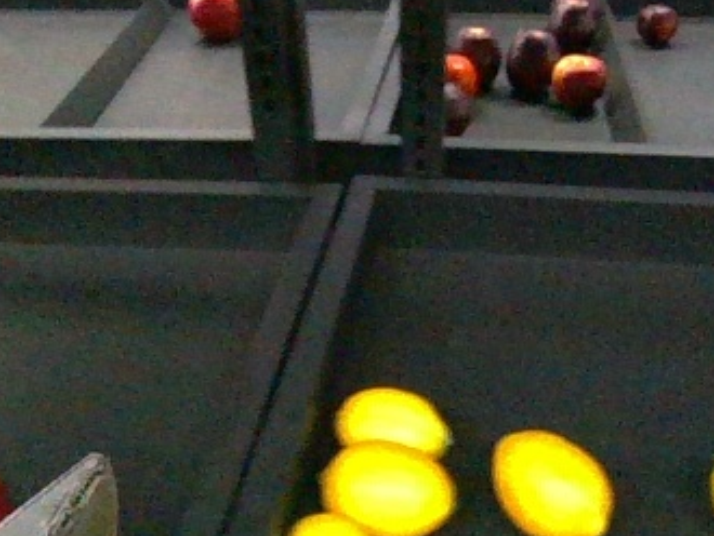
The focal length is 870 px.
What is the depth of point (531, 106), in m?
1.196
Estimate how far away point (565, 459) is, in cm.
58.7
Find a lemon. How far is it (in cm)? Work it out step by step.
Location: (554, 489)
Edge pixels: (496, 489), (611, 489)
Span in the image = 611 - 496 = 115 px
True span ≈ 7.7 cm
Distance = focal length × true span / span in the image = 870 × 7.7 / 115 = 58.3 cm
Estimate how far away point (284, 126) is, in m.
0.866
